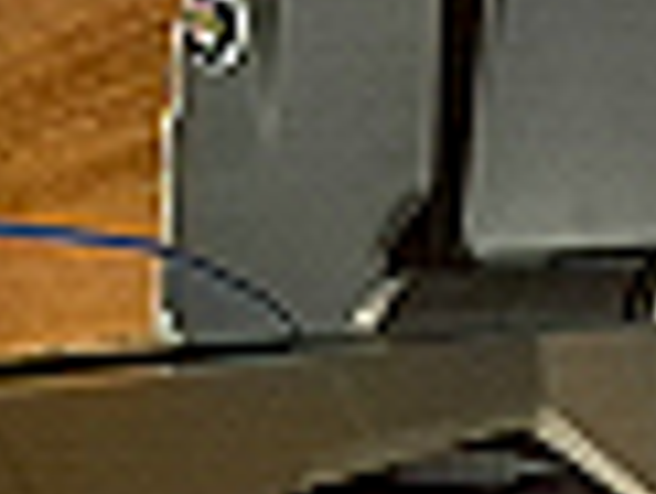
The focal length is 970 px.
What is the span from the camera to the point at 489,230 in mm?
562

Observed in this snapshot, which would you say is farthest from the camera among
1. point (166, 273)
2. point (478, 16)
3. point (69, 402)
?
point (166, 273)

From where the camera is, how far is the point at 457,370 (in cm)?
27.8

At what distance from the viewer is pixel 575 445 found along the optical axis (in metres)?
0.319

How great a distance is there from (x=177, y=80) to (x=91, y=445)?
0.560 metres

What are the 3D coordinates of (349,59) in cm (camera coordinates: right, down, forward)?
(1.5, -11.5, 60.9)

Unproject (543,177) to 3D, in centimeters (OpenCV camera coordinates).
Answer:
(12.3, -4.0, 54.8)

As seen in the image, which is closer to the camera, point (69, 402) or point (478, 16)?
point (69, 402)

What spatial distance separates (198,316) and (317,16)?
0.214m

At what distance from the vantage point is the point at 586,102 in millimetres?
541

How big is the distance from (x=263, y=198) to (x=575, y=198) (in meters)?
0.209

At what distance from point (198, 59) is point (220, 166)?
79mm

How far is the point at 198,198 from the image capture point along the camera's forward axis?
2.244 feet

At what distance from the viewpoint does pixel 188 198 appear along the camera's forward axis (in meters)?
0.691

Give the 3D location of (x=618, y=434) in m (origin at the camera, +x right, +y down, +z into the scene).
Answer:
(0.102, 0.066, 0.330)

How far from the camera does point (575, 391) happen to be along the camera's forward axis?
12.57 inches

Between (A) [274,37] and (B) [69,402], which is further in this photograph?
(A) [274,37]

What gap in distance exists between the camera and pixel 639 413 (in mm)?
339

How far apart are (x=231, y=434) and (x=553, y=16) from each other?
16.92 inches

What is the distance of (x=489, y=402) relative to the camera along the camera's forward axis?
0.940 ft

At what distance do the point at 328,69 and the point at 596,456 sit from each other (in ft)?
1.181

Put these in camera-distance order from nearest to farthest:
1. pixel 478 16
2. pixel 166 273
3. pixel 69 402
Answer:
pixel 69 402 < pixel 478 16 < pixel 166 273
